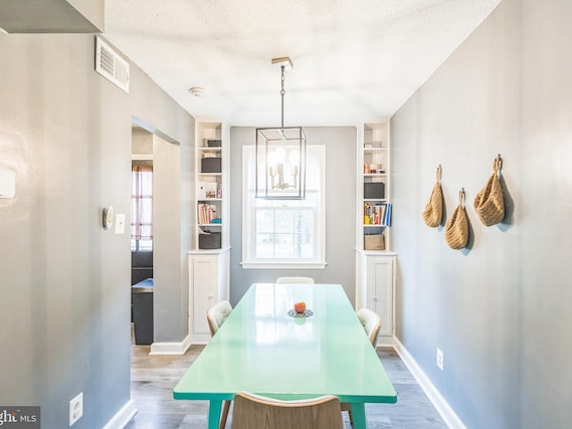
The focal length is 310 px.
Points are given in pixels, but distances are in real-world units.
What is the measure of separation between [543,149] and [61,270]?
233 centimetres

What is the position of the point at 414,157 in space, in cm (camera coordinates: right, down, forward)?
(122, -54, 286)

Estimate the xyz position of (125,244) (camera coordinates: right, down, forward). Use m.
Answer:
(-1.14, 0.21, 2.21)

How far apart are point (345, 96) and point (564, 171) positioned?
2.09 metres

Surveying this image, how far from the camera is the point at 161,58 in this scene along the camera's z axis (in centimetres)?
224

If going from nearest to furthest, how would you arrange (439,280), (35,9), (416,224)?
1. (35,9)
2. (439,280)
3. (416,224)

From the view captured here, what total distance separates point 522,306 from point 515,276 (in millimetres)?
140

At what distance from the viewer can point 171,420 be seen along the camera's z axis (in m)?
2.25

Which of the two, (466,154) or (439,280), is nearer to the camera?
(466,154)

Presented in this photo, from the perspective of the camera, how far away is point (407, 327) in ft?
9.98

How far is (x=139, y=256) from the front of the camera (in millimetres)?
4198

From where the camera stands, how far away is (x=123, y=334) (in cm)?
220

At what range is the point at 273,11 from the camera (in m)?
1.68

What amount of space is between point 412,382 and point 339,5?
2.93 meters

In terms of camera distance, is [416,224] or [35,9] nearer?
[35,9]

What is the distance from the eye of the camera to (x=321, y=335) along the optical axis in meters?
1.70

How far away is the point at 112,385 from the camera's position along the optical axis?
6.74 feet

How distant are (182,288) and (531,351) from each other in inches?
118

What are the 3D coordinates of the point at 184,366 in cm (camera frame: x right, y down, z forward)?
(-100, 151, 306)

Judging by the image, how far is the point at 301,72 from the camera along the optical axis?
94.6 inches

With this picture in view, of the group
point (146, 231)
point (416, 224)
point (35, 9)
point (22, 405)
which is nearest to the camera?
point (35, 9)

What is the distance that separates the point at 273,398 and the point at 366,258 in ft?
8.23

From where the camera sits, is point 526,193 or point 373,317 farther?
point 373,317
